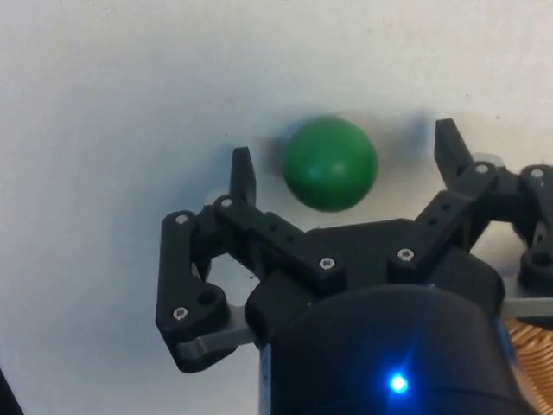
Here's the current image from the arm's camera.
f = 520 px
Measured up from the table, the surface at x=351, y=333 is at 15.7cm.
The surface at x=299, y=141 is 2.8cm above the table.
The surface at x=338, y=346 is 15.9cm above the table.
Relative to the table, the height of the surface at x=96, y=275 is 0.0cm.
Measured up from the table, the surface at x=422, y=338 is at 15.9cm.
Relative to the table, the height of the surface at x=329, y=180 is 4.3cm.
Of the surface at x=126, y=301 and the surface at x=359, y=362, the surface at x=126, y=301 is lower.
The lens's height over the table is 23.1cm.
